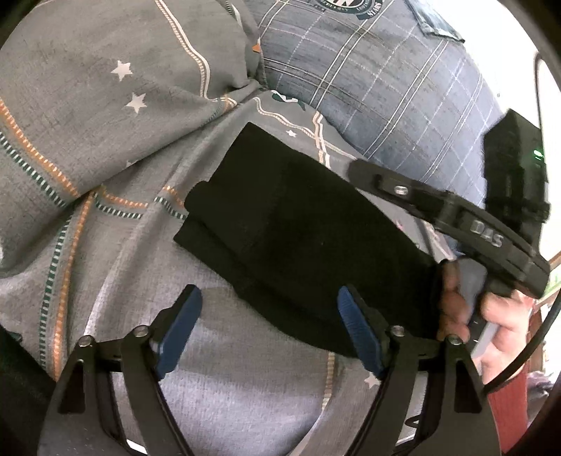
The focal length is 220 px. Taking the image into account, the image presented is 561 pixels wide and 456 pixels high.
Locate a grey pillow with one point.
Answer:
[88, 70]

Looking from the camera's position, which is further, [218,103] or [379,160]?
[379,160]

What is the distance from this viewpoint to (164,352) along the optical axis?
63 mm

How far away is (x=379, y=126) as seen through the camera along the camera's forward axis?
1.162ft

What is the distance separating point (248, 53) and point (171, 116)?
0.752 feet

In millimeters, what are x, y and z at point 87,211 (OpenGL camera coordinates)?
(-110, 11, -95)

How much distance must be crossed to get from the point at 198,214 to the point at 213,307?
2.16 inches

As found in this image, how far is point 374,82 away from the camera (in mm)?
303

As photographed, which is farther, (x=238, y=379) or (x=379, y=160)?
(x=379, y=160)

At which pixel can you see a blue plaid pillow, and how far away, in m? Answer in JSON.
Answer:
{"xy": [386, 77], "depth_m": 0.294}

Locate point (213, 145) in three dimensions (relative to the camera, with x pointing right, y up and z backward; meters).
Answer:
(-0.048, 0.070, -0.166)

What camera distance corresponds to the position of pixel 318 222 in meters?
0.15

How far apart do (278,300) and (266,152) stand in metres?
0.11

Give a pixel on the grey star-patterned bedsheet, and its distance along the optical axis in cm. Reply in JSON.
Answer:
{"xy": [105, 175], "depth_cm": 10.1}

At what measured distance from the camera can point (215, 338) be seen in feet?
0.36

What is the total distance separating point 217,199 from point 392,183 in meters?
0.10

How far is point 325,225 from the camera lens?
15.7 cm

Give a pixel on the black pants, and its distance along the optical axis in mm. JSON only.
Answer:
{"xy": [298, 228], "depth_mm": 144}

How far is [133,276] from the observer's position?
0.326ft

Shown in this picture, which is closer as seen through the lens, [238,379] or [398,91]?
[238,379]

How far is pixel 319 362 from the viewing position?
0.13 metres
